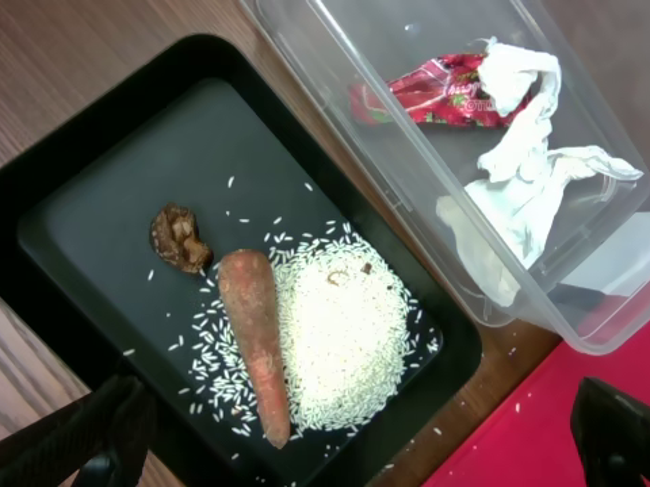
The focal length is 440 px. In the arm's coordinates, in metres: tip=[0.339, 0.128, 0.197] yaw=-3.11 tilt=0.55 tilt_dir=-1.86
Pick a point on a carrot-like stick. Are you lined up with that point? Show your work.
Carrot-like stick: pixel (257, 337)
Where the gripper would land: (300, 313)
Error right in the picture ≈ -0.026 m
Error up in the picture ≈ -0.011 m
Picture right, in the arm's axes = (cos(yaw), sin(yaw)) = (cos(-3.11), sin(-3.11)) = (-1.000, -0.032)
Picture up, in the arm's axes = (-sin(yaw), cos(yaw)) = (0.032, -1.000)
Move = error right × picture right + error up × picture up = -0.026 × (-1.000, -0.032) + (-0.011) × (0.032, -1.000) = (0.026, 0.012) m
Goal = tip + move = (0.339, 0.128) + (0.026, 0.012) = (0.365, 0.140) m
Distance to move = √(0.026² + 0.012²) = 0.029 m
Lined up (within 0.02 m)? 0.029 ≥ 0.02, so no
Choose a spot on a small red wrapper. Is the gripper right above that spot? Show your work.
Small red wrapper: pixel (423, 99)
Where the gripper would land: (300, 313)
Error right in the picture ≈ 0.080 m
Error up in the picture ≈ 0.150 m
Picture right, in the arm's axes = (cos(yaw), sin(yaw)) = (cos(-3.11), sin(-3.11)) = (-1.000, -0.032)
Picture up, in the arm's axes = (-sin(yaw), cos(yaw)) = (0.032, -1.000)
Move = error right × picture right + error up × picture up = 0.080 × (-1.000, -0.032) + 0.150 × (0.032, -1.000) = (-0.075, -0.153) m
Goal = tip + move = (0.339, 0.128) + (-0.075, -0.153) = (0.264, -0.025) m
Distance to move = √((-0.075)² + (-0.153)²) = 0.170 m
Lined up (within 0.02 m)? 0.170 ≥ 0.02, so no
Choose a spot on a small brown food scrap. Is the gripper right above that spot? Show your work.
Small brown food scrap: pixel (179, 237)
Where the gripper would land: (300, 313)
Error right in the picture ≈ -0.075 m
Error up in the picture ≈ 0.047 m
Picture right, in the arm's axes = (cos(yaw), sin(yaw)) = (cos(-3.11), sin(-3.11)) = (-1.000, -0.032)
Picture up, in the arm's axes = (-sin(yaw), cos(yaw)) = (0.032, -1.000)
Move = error right × picture right + error up × picture up = -0.075 × (-1.000, -0.032) + 0.047 × (0.032, -1.000) = (0.077, -0.045) m
Goal = tip + move = (0.339, 0.128) + (0.077, -0.045) = (0.416, 0.083) m
Distance to move = √(0.077² + (-0.045)²) = 0.089 m
Lined up (within 0.02 m)? 0.089 ≥ 0.02, so no
